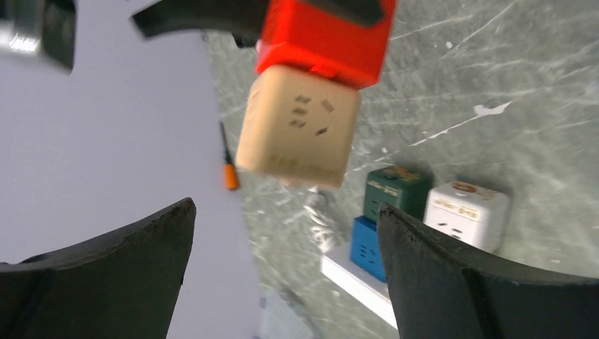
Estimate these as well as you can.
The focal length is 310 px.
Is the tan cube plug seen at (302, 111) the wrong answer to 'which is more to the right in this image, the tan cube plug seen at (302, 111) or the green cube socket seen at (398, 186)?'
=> Yes
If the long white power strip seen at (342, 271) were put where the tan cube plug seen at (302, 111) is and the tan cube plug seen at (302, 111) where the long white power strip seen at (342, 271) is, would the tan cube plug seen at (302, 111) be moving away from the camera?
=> Yes
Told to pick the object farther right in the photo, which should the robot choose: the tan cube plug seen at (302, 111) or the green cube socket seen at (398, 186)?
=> The green cube socket
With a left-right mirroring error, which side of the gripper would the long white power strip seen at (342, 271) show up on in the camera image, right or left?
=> Left
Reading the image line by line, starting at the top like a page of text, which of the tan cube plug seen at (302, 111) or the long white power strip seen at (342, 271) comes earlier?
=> The tan cube plug
